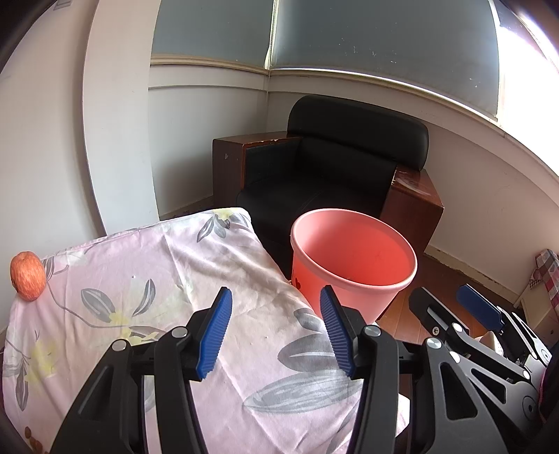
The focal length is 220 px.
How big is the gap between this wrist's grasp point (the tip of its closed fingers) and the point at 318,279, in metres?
0.16

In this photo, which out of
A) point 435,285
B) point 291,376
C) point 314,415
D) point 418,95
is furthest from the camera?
point 435,285

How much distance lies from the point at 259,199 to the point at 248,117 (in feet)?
2.93

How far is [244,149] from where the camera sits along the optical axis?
30.46 inches

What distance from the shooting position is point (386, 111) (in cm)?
90.6

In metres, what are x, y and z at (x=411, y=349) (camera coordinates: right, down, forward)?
(0.056, 0.047, 0.069)

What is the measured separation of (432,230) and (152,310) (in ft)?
2.23

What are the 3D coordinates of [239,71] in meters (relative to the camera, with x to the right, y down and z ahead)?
(-0.243, -1.045, 1.048)

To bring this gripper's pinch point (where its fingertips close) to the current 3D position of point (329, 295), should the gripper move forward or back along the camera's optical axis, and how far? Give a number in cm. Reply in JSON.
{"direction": "back", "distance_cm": 2.3}

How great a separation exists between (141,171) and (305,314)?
846mm

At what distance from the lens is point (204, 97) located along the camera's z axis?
1.00 meters

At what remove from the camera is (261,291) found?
0.28 m

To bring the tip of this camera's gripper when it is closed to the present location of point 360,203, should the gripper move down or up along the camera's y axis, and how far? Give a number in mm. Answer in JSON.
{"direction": "up", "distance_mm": 179}

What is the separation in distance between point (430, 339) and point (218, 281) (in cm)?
26.9

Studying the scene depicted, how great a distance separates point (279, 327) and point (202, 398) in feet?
0.40

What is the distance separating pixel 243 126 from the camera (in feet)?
4.49

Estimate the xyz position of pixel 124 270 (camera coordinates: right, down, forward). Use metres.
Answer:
(-0.240, 0.053, 0.273)

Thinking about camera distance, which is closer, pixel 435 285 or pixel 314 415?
pixel 314 415

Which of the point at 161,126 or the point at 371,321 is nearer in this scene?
the point at 371,321

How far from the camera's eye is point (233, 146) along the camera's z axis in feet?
2.57

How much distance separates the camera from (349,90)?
1022mm

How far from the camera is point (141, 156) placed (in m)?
0.70

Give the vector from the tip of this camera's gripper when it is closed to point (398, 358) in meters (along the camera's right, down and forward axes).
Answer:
(0.043, 0.009, -0.072)

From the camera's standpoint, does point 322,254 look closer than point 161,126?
Yes

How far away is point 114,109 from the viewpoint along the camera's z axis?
50.0cm

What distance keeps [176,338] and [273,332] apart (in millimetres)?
179

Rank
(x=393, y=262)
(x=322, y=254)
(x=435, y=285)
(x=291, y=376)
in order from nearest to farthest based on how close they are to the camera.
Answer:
(x=291, y=376) → (x=393, y=262) → (x=322, y=254) → (x=435, y=285)
